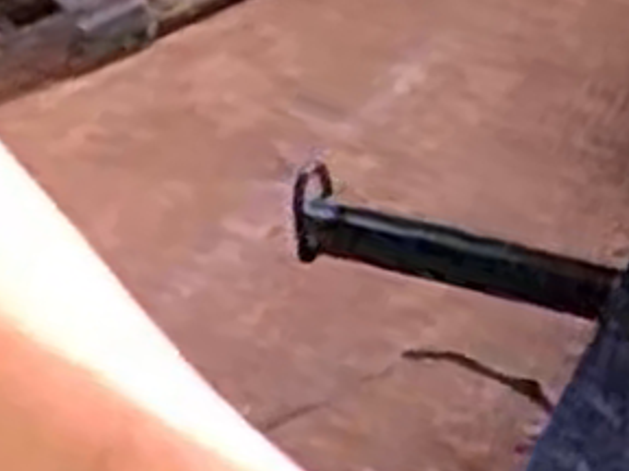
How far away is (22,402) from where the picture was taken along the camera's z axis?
13.02 inches

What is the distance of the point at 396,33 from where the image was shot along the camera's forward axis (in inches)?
83.17

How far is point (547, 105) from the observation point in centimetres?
194.3

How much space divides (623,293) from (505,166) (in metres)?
1.006

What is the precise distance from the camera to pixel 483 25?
208.4 centimetres

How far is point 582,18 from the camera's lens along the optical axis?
200.8 cm

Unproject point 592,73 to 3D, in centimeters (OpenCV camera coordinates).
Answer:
(32.4, -19.1, 194.7)

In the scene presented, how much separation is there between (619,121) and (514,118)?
0.128m

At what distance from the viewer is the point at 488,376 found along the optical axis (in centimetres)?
168.6

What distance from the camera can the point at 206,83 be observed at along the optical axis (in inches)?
85.69

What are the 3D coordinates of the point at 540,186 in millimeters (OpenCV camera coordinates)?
(257, -57, 1910)

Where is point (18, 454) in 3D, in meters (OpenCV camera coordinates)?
(-0.057, 0.043, 0.335)

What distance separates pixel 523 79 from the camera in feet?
6.504

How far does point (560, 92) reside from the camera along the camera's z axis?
195.2cm
